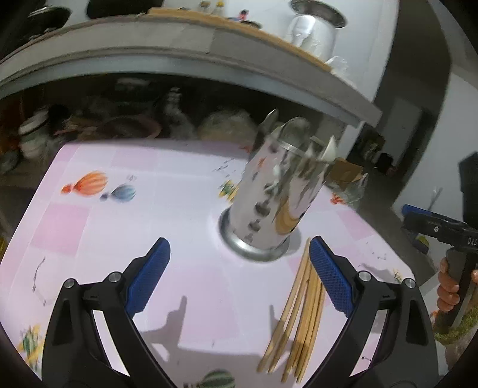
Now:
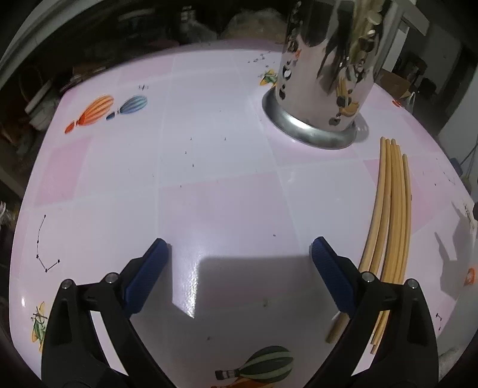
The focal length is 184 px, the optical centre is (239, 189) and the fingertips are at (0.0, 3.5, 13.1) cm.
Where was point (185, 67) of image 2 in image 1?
[166, 168]
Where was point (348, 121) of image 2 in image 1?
[282, 239]
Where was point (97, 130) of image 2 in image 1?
[93, 205]
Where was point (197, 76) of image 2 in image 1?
[174, 181]
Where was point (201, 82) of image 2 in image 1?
[176, 188]
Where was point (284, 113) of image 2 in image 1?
[233, 235]
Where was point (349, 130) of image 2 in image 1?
[282, 245]
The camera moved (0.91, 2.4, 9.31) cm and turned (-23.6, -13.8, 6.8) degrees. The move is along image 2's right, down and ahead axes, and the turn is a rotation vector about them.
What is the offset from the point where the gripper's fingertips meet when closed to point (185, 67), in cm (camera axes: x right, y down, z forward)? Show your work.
Match in image 1: (166, 168)
Lens distortion: too large to triangulate
Estimated depth ~ 23.8 cm
Right of the camera ~ -8.7 cm
Down from the camera ~ -19.7 cm
From the fingertips = (right, down, depth) - fingertips = (-8.7, -19.7, 23.8) - (0.0, 3.5, 13.1) = (-8.7, -23.2, 10.7) cm
If I closed now, would that point be between the fingertips? no
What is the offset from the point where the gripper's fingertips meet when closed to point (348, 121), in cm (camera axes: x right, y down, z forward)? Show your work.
Match in image 1: (282, 239)
Lens distortion: too large to triangulate
Estimated depth ~ 15.4 cm
Right of the camera ~ 11.1 cm
Down from the camera ~ -7.0 cm
From the fingertips = (right, down, depth) - fingertips = (11.1, -7.0, 15.4) - (0.0, 3.5, 13.1) = (11.1, -10.5, 2.3) cm
If I closed now, would that point be between the fingertips? no
